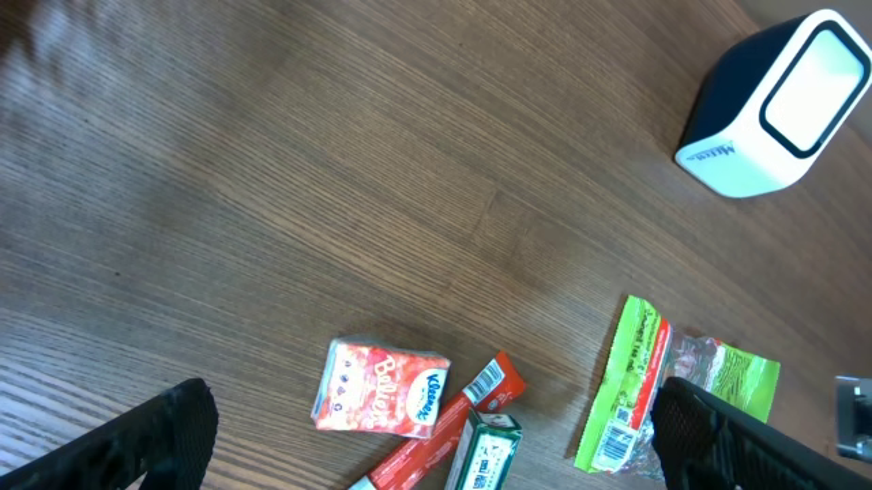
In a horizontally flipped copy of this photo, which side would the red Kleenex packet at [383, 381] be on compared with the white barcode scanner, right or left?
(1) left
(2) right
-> (2)
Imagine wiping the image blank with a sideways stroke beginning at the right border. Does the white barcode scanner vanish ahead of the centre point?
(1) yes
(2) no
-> (1)
